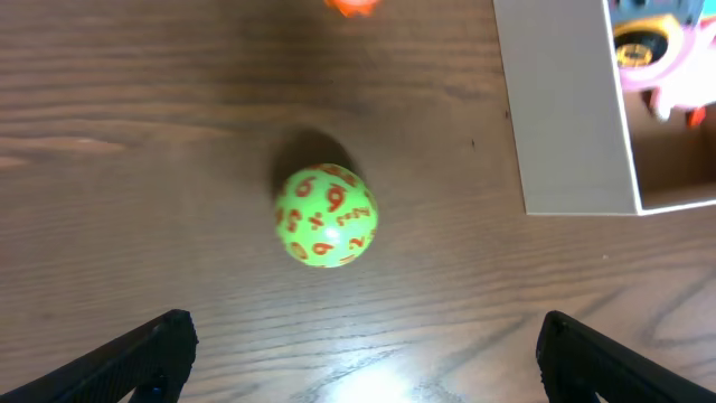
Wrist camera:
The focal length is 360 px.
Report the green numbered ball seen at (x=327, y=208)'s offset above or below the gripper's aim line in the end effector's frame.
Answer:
Down by 22 millimeters
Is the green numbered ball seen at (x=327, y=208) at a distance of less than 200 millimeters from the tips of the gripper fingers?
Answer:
Yep
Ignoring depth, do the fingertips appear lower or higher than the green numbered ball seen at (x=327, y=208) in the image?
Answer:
Lower
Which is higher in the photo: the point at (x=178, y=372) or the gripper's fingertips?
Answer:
The gripper's fingertips
